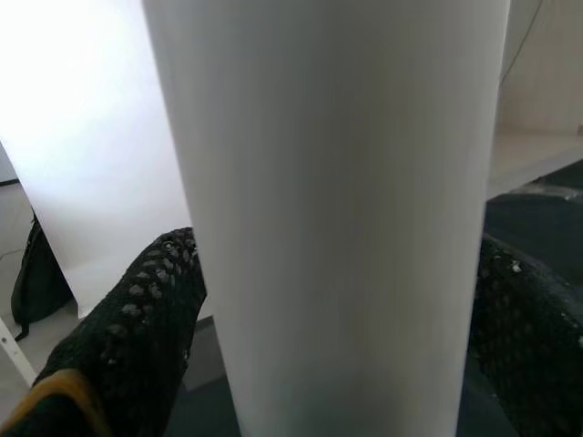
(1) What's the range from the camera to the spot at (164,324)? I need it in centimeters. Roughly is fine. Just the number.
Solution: 6
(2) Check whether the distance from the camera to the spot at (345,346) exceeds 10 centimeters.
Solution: no
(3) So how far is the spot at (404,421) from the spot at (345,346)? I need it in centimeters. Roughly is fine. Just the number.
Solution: 2
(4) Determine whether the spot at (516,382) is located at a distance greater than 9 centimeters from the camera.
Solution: no
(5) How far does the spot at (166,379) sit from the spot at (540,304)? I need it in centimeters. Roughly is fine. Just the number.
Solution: 6
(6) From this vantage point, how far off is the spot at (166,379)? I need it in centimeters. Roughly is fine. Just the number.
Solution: 6
